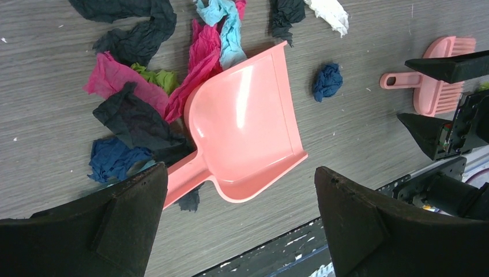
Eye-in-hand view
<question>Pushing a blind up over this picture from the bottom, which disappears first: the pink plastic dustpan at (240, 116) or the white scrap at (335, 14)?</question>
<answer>the pink plastic dustpan</answer>
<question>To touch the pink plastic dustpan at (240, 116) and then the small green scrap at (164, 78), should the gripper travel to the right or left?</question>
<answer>left</answer>
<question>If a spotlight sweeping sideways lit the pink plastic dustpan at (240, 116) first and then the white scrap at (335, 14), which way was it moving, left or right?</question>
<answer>right</answer>
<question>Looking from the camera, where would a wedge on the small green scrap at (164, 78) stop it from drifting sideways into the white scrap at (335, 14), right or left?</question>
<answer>right</answer>
